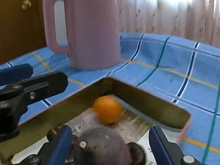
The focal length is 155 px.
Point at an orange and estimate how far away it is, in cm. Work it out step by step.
Position in the image: (108, 108)
Opposite edges: (101, 96), (116, 123)
Apparent span = sqrt((116 - 101)^2 + (123 - 96)^2) = 31 px
Real span ≈ 4.4 cm
Depth = focal length * real span / apparent span = 155 * 4.4 / 31 = 22.0 cm
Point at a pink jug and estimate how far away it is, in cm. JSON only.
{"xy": [85, 25], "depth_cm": 32.4}
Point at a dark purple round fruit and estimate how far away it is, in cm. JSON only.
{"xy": [101, 156], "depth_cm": 11.0}
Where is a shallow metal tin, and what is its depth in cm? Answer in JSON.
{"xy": [146, 94], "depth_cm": 20.9}
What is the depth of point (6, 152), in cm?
15.4
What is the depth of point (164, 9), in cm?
102.1
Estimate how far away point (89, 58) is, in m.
0.361
